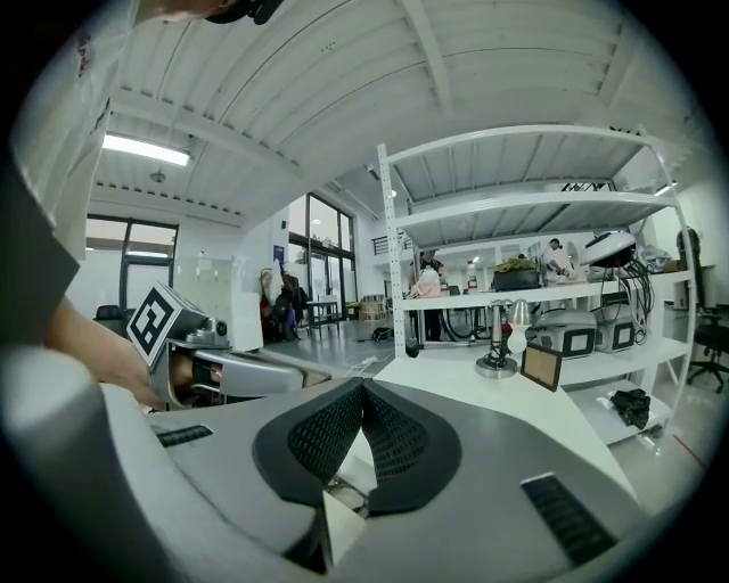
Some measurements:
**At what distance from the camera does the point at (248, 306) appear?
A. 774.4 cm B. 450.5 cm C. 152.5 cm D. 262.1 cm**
D.

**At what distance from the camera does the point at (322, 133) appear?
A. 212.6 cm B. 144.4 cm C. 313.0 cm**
B.

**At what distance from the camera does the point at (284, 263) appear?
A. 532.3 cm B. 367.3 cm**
B.

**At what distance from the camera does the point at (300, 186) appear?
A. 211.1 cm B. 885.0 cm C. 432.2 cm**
A.

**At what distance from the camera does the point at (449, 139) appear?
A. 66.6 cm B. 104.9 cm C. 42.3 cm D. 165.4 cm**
A.

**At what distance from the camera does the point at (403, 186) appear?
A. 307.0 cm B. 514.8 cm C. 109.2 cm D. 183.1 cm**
C.

